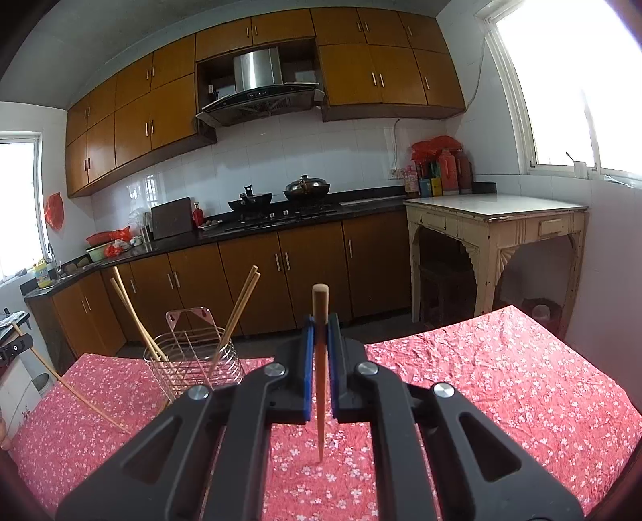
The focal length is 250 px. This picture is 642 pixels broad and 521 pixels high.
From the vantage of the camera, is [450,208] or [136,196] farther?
[136,196]

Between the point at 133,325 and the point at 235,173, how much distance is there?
149.0 cm

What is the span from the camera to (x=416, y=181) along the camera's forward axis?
178.7 cm

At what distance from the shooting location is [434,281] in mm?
1124

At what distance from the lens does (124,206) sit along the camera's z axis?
1.77 meters

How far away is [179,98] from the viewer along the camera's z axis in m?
1.26

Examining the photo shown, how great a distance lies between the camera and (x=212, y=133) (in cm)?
161.7

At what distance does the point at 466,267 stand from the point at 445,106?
1.24 m

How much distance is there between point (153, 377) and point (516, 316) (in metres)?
0.81

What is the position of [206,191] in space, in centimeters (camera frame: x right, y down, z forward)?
(-93.2, -57.6, 181.8)

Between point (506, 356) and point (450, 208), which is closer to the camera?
point (506, 356)

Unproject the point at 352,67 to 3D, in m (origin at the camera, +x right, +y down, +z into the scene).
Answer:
(0.223, -1.330, 1.294)

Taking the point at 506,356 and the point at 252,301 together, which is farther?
the point at 252,301

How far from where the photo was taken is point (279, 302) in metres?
1.52

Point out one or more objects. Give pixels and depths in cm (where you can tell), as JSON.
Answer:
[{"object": "cloth", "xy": [501, 380], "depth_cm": 28.0}, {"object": "cream side table", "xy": [493, 217], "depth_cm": 61.6}, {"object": "upright chopstick", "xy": [321, 301], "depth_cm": 10.4}, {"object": "wire holder", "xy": [192, 356]}]

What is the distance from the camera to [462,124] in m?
1.54

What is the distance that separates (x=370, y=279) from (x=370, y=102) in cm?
118.7

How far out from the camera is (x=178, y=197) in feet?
5.94
